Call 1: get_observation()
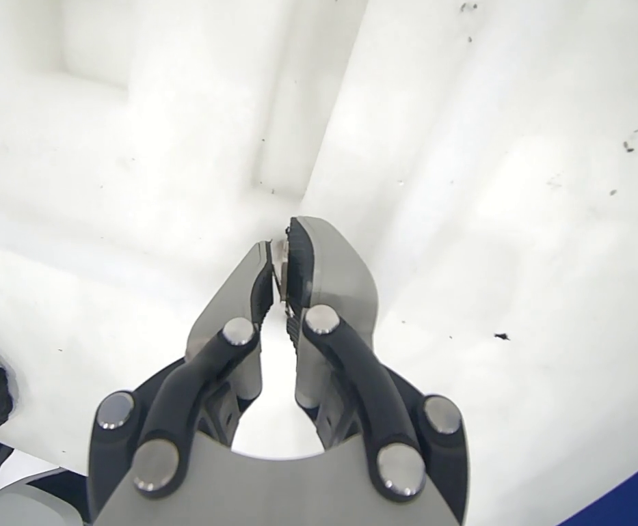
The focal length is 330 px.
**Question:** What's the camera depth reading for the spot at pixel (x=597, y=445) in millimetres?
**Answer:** 246 millimeters

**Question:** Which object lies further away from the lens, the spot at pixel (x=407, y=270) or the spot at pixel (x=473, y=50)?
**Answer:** the spot at pixel (x=407, y=270)

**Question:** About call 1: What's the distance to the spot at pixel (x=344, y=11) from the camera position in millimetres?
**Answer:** 94 millimeters

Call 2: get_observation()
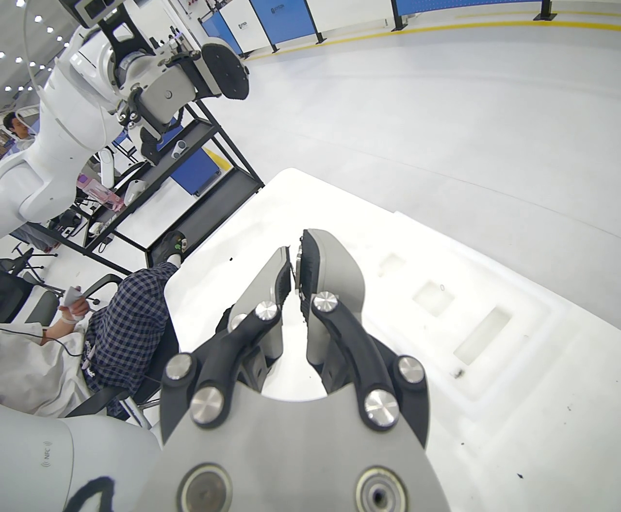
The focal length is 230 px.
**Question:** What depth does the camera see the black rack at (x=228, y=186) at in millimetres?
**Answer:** 1375 millimeters

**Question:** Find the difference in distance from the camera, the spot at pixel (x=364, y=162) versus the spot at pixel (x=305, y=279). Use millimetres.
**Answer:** 1439 millimeters

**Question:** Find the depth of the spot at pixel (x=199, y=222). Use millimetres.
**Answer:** 1310 millimeters

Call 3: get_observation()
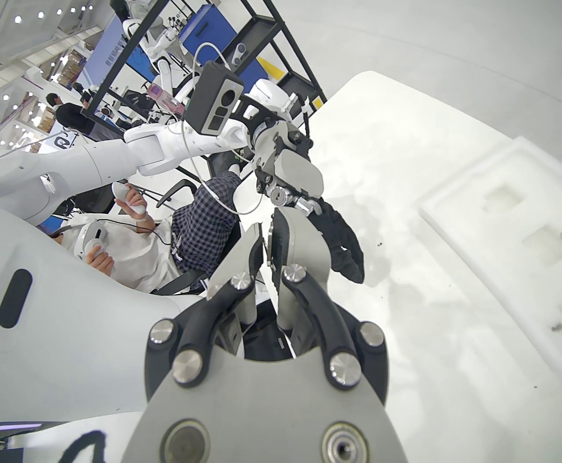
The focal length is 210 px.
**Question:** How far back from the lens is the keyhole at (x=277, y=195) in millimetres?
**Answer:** 229 millimeters

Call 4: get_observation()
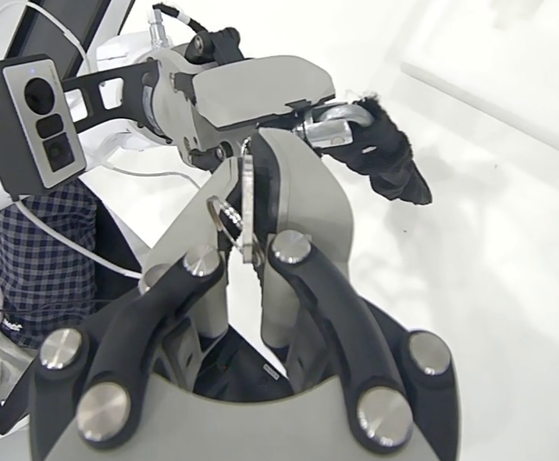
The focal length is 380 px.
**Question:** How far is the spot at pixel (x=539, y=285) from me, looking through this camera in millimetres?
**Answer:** 384 millimeters

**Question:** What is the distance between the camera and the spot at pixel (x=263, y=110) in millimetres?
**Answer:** 152 millimeters

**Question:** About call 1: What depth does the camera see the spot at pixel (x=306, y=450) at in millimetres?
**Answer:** 285 millimeters

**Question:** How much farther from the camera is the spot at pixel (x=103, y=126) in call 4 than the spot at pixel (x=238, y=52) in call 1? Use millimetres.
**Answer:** 172 millimeters

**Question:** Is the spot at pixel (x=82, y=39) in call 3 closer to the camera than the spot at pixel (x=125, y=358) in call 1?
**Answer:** no

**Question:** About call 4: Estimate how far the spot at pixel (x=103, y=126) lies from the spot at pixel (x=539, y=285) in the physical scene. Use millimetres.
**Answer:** 431 millimeters

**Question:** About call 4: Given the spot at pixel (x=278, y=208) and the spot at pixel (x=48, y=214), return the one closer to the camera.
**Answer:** the spot at pixel (x=278, y=208)

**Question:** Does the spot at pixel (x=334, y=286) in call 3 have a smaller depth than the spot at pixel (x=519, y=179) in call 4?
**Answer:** no

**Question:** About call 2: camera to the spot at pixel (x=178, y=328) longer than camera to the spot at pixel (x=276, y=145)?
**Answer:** no

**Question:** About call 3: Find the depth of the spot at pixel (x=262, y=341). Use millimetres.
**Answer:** 854 millimeters

